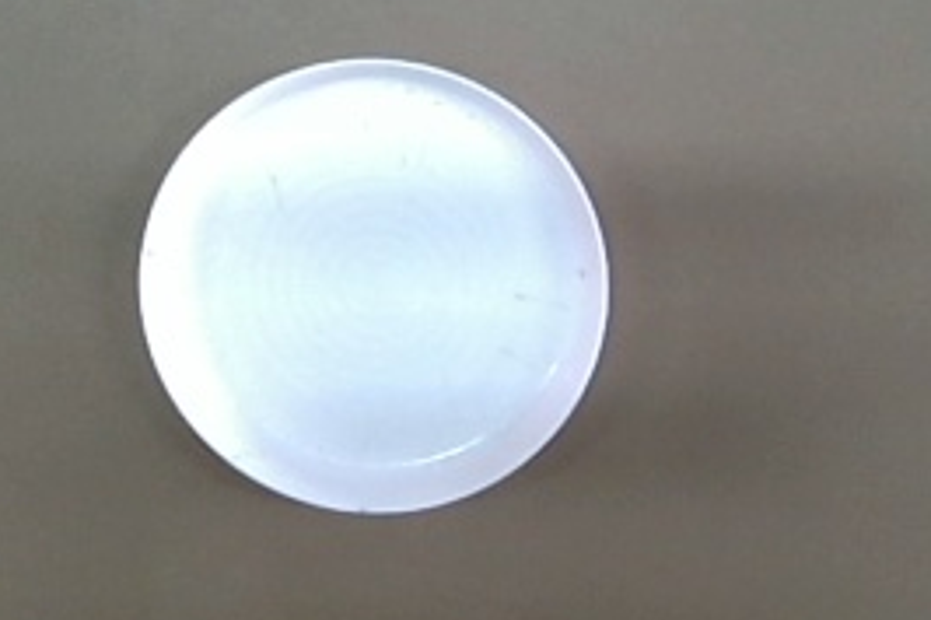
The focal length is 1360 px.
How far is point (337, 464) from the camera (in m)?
0.567
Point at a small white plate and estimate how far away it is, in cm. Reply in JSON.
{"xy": [372, 278], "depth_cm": 55.2}
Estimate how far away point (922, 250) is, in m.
0.557
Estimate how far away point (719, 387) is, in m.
0.570
